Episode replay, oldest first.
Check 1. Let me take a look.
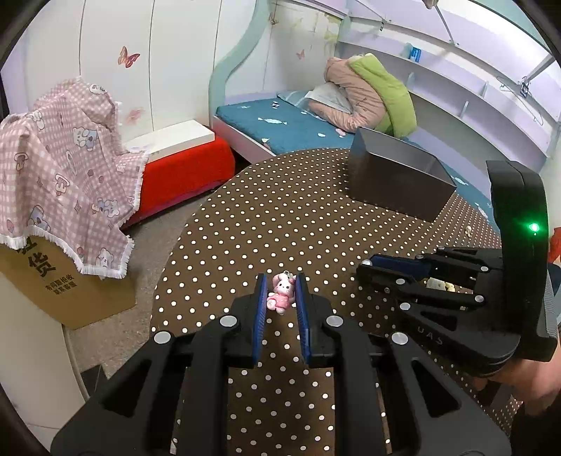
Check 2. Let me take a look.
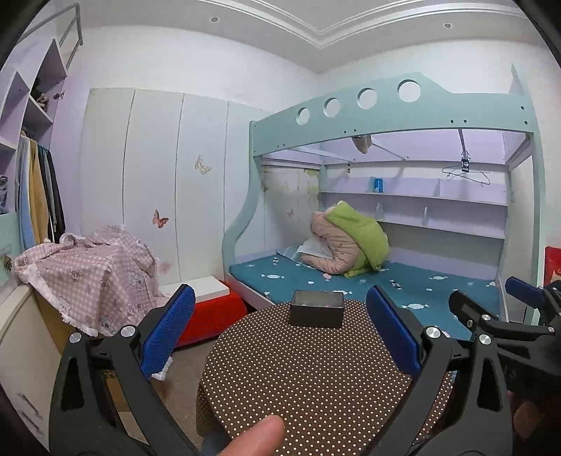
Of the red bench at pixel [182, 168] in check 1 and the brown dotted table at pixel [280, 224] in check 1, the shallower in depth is the brown dotted table.
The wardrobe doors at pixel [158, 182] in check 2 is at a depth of 1.32m.
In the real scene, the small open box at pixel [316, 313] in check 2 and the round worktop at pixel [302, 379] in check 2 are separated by 0.20m, point to point.
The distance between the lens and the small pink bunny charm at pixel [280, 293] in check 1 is 0.12m.
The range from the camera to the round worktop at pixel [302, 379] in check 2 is 0.35m.
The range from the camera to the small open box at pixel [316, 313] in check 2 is 0.52m.
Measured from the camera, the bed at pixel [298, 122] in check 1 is 1.16m away.
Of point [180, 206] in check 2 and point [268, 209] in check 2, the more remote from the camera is point [268, 209] in check 2.
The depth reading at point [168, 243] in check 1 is 0.99m.
